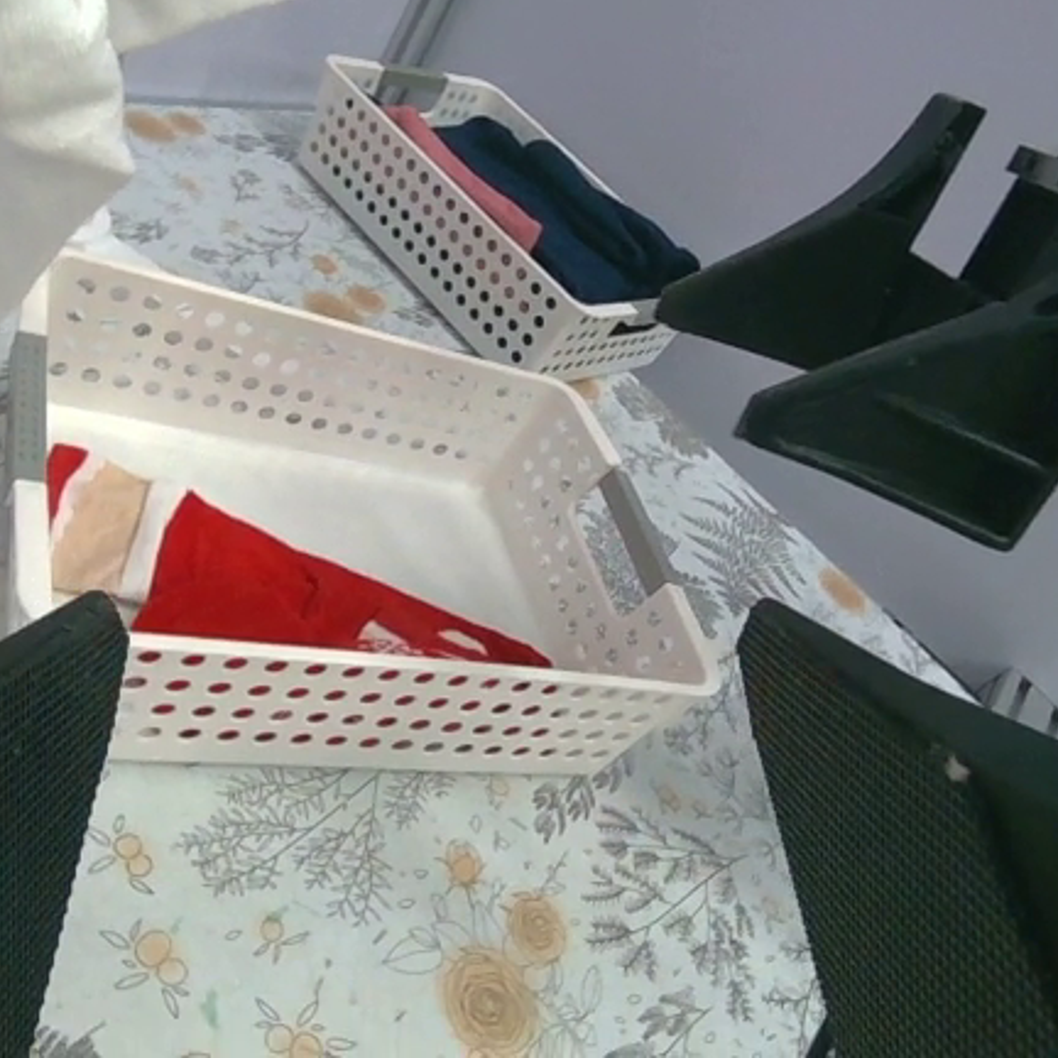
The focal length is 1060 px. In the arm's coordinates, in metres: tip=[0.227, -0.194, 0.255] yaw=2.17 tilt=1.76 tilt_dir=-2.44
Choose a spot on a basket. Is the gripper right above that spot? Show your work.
Basket: at (405, 456)
Where the gripper would land: below the picture
Gap right in the picture ≈ 0.087 m
Gap up in the picture ≈ 0.368 m
Picture right, in the arm's axes = (cos(yaw), sin(yaw)) = (cos(2.17), sin(2.17)) = (-0.564, 0.826)
Picture up, in the arm's axes = (-sin(yaw), cos(yaw)) = (-0.826, -0.564)
Move = gap right × picture right + gap up × picture up = 0.087 × (-0.564, 0.826) + 0.368 × (-0.826, -0.564) = (-0.353, -0.136) m
Goal = tip + move = (0.227, -0.194) + (-0.353, -0.136) = (-0.126, -0.330) m
Distance to move = √((-0.353)² + (-0.136)²) = 0.378 m
Lined up (within 0.02 m)? 0.378 ≥ 0.02, so no
